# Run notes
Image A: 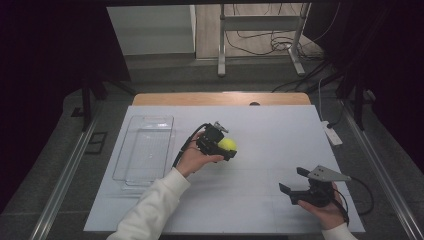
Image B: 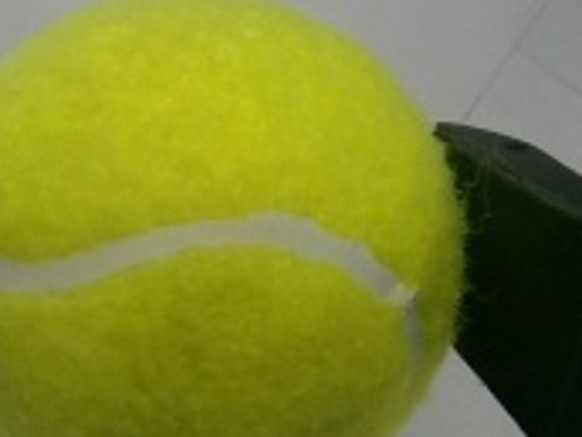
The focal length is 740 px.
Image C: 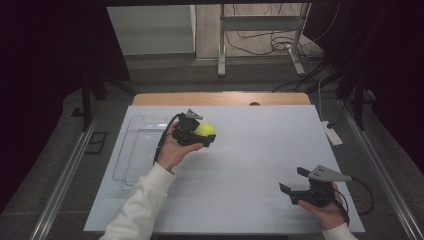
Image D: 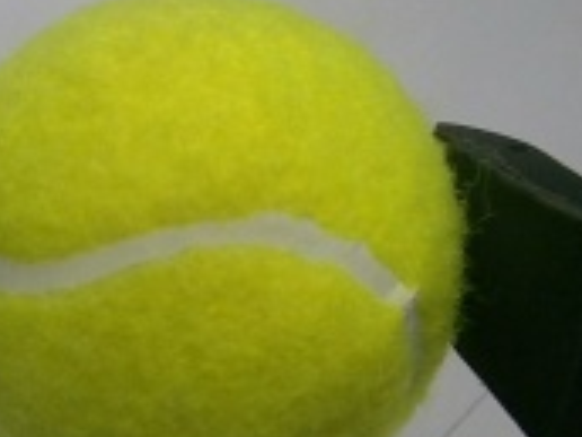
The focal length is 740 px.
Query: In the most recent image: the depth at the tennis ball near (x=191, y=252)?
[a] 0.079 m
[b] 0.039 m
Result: [a] 0.079 m
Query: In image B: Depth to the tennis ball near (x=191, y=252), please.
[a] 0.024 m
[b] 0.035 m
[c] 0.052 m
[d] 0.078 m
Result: [d] 0.078 m
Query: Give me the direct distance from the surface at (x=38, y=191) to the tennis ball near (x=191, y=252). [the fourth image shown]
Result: 0.019 m
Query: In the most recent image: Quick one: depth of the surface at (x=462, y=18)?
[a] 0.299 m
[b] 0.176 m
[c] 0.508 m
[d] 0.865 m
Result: [a] 0.299 m
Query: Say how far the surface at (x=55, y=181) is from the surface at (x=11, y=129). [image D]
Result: 0.010 m
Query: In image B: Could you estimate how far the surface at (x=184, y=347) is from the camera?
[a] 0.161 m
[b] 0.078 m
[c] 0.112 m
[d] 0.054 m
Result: [b] 0.078 m
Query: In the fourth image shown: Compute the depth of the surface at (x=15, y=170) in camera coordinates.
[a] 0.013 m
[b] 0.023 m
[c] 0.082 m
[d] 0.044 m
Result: [c] 0.082 m
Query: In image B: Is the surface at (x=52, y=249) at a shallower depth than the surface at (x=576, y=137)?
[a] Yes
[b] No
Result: [a] Yes
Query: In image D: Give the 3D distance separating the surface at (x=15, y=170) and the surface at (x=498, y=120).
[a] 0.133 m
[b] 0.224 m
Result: [b] 0.224 m
